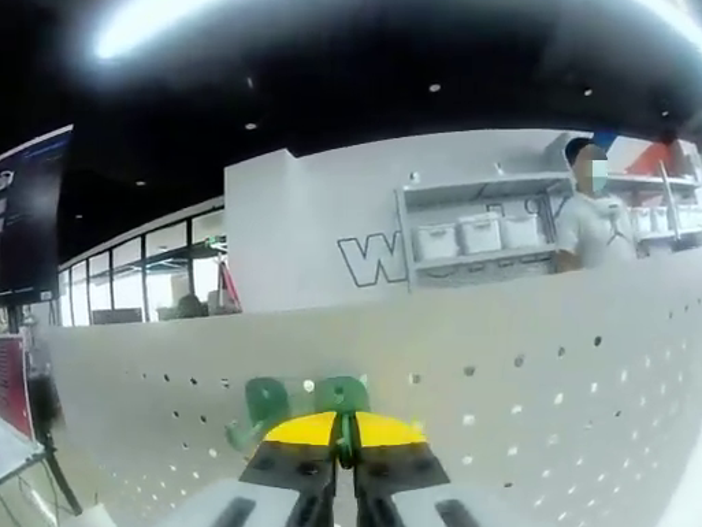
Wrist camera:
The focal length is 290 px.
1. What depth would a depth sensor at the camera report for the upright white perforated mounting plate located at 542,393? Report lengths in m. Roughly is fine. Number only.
0.1
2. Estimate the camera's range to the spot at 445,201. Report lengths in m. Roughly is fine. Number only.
2.4
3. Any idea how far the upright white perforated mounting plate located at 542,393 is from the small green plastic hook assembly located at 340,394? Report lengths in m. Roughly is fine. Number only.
0.1
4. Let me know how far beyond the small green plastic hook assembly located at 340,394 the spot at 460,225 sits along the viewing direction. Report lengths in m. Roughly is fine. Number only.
1.8
